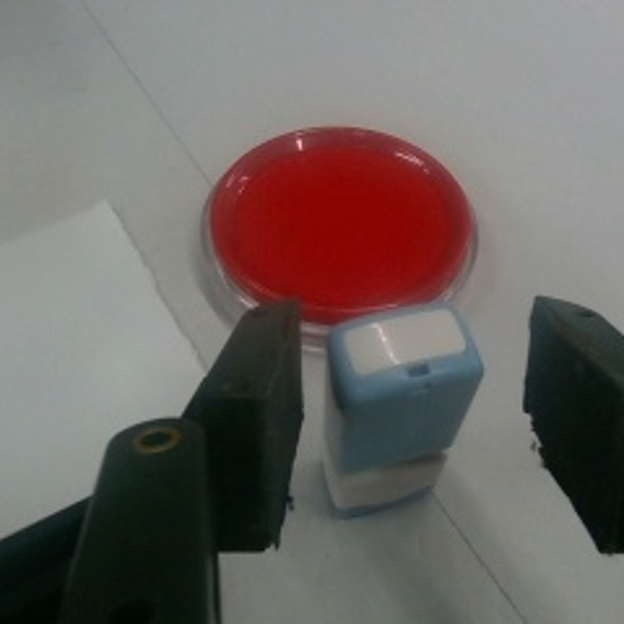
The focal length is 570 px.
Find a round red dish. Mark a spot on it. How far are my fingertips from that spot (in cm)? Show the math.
Where the fingertips would meet: pixel (410, 344), depth ≈ 11.2 cm
Round red dish: pixel (341, 219), depth ≈ 16.6 cm
Forward = object depth − fingertip depth = 16.6 − 11.2 = 5.4 cm
Right of the fingertips ≈ -1.6 cm
Down from the fingertips ≈ -3.3 cm
Total distance = √(forward² + right² + down²) = √(5.4² + (-1.6)² + (-3.3)²) = 6.5 cm
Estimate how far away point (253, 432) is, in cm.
6.9
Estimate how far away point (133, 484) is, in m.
0.061
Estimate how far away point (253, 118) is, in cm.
21.0
